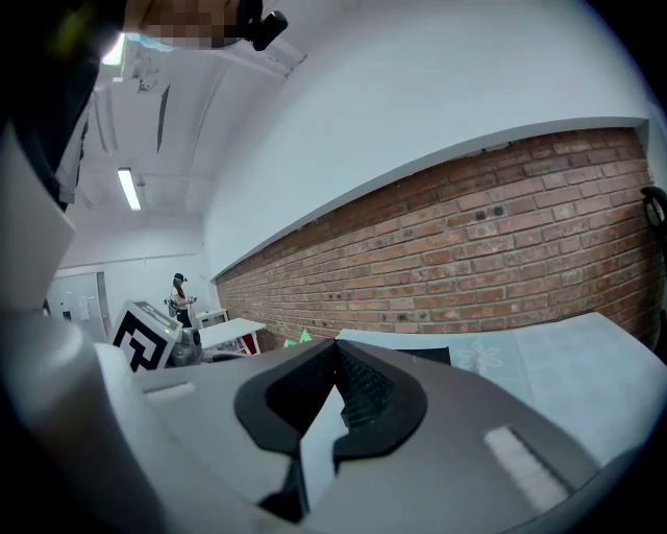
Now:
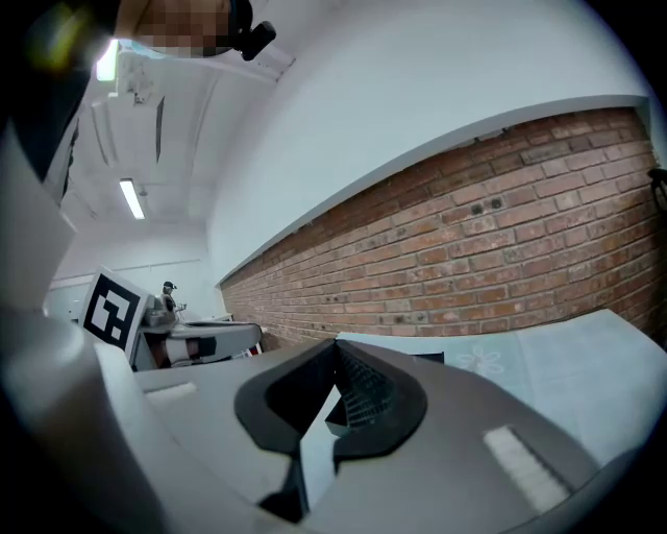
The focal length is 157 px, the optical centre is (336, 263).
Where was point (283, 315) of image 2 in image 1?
[283, 312]
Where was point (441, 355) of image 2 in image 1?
[444, 349]
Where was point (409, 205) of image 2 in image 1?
[416, 208]
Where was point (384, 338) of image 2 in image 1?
[386, 335]
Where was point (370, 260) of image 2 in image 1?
[376, 259]
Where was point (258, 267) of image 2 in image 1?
[258, 263]
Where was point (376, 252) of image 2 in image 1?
[382, 252]
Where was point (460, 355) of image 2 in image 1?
[461, 350]
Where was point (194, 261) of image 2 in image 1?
[189, 254]
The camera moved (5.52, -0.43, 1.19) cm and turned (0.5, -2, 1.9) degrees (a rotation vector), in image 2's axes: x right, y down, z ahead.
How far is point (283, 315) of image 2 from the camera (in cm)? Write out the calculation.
In image 1: (283, 312)
Lens distortion: small
Corrected for the turn = (283, 312) rotated by (-0.5, 2, -1.9) degrees = (291, 315)
Shift in x = 291 − 283 = 8 px, too small to triangulate
Depth by eye ≈ 127.5 cm
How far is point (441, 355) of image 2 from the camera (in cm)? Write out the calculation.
In image 1: (444, 349)
Lens distortion: too large to triangulate
Depth by eye ≈ 33.2 cm
